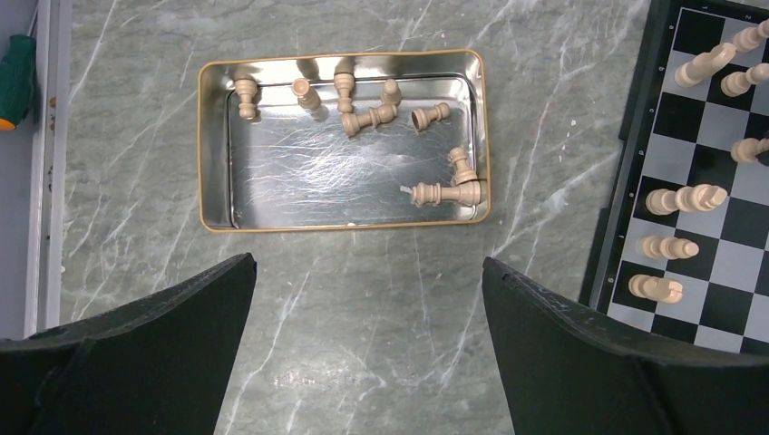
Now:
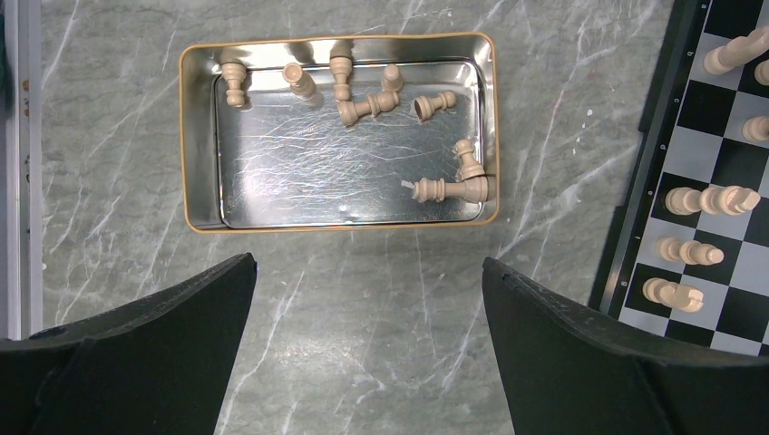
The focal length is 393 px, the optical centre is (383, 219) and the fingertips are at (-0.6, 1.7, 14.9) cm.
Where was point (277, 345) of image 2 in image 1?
[282, 344]
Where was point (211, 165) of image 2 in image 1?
[224, 172]
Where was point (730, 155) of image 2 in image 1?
[704, 160]
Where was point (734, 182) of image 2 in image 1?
[705, 182]
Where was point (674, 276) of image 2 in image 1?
[657, 272]
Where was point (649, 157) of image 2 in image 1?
[629, 162]
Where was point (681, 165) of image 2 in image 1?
[659, 169]
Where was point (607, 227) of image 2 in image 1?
[593, 229]
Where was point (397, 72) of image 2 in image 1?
[396, 86]
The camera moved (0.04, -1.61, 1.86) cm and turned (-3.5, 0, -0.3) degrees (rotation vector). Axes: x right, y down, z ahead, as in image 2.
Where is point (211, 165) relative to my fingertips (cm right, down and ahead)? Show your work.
Same point in image 1: (224, 172)
Lens distortion: small
With the camera's turn undone = (224, 172) rotated by (3.5, 0, 0.3) degrees = (223, 147)
Disparity in y = 147 − 165 = -18 px
Pixels from centre = 147 − 219 = -72 px
Depth = (focal length × move down − pixels from centre × move ahead) ÷ disparity = (393 × (-1.61) − (-72) × 1.86) ÷ (-18) = (-632.73 − (-133.92)) ÷ (-18) = -498.81 ÷ (-18) = 27.7 cm
Right of the camera = (x − centre x) × depth ÷ focal length = (211 − 383) × 27.7 ÷ 393 = -12.1 cm
Down from the camera = (y − centre y) × depth ÷ focal length = (165 − 219) × 27.7 ÷ 393 = -3.8 cm
From the fingertips = (right, down, depth) − fingertips = (-12.1, -3.8, 27.7) − (-0.6, 1.7, 14.9) = (-11.5, -5.5, 12.8) cm
Between the fingers? no
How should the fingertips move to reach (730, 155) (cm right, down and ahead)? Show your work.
Same point in image 1: (704, 160)
Lens distortion: small
With the camera's turn undone = (704, 160) rotated by (3.5, 0, 0.3) degrees = (708, 137)
Disparity in x = 708 − 730 = -22 px
Pixels from centre = 708 − 383 = 325 px
Depth = (focal length × move right − pixels from centre × move ahead) ÷ disparity = (393 × 0.04 − 325 × 1.86) ÷ (-22) = (15.72 − 604.5) ÷ (-22) = -588.78 ÷ (-22) = 26.8 cm
Right of the camera ≈ 24.0 cm
Down from the camera ≈ -4.5 cm
From the fingertips = (right, down, depth) − fingertips = (24.0, -4.5, 26.8) − (-0.6, 1.7, 14.9) = (24.6, -6.2, 11.9) cm
Between the fingers? no
